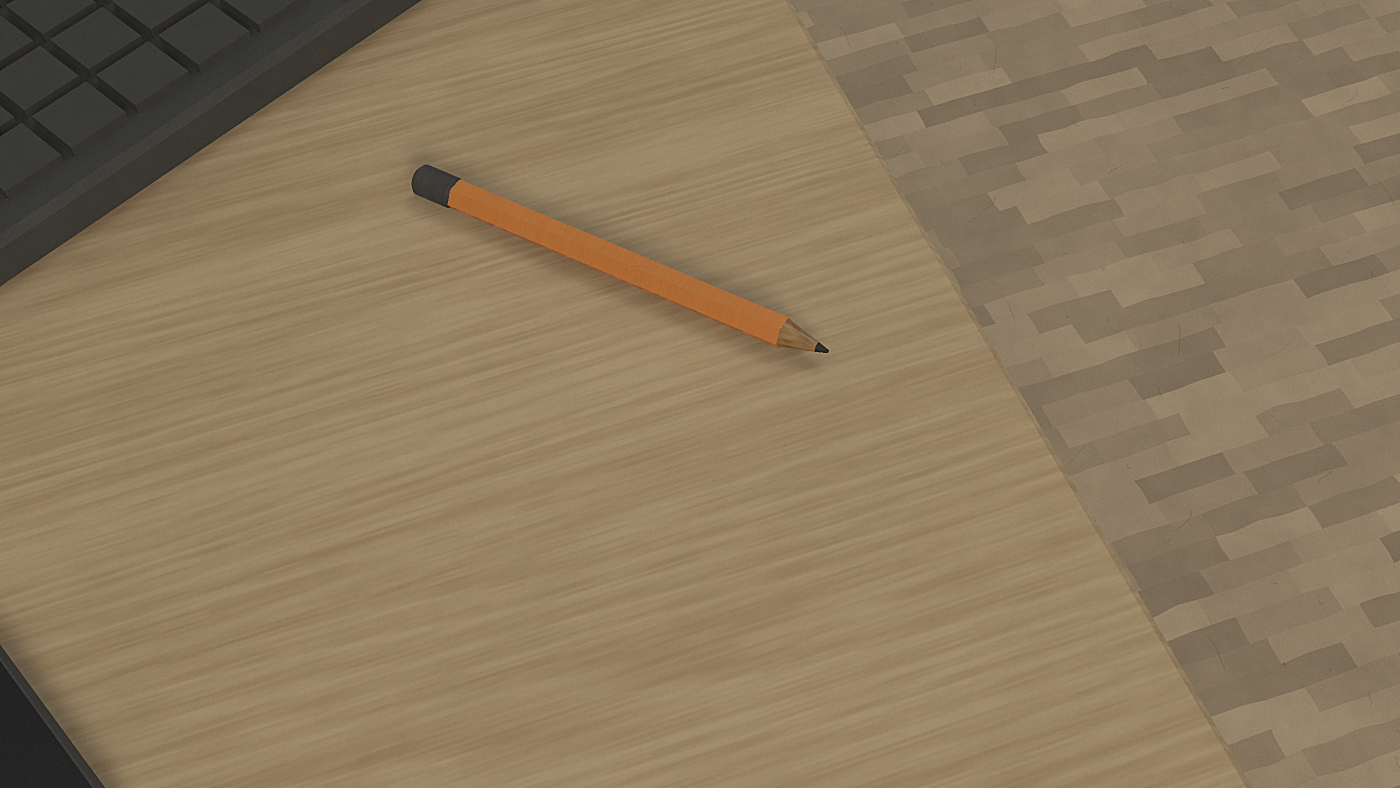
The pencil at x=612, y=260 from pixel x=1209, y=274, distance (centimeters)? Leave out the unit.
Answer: 86
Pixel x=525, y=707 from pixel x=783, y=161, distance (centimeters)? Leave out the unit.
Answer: 16
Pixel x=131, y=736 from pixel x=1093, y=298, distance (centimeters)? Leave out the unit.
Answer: 93
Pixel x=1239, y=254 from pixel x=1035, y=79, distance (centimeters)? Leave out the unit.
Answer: 19
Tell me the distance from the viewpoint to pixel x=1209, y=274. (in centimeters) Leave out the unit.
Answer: 128
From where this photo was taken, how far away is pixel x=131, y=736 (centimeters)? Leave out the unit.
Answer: 42
